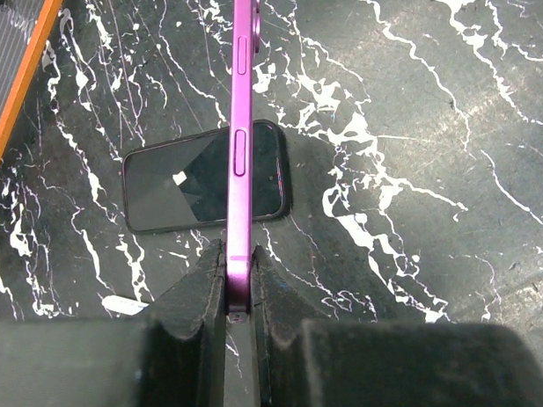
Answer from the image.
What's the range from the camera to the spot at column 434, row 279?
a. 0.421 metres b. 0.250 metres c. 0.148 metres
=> b.
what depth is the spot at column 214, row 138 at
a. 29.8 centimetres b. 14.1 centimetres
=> a.
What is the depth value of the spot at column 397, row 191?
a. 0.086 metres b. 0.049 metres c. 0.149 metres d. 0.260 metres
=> d.
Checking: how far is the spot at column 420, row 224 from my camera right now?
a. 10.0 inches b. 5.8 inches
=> a.
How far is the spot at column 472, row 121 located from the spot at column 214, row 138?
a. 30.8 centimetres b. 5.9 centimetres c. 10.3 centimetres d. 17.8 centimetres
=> d.
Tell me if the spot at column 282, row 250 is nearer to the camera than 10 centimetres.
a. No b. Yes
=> a.
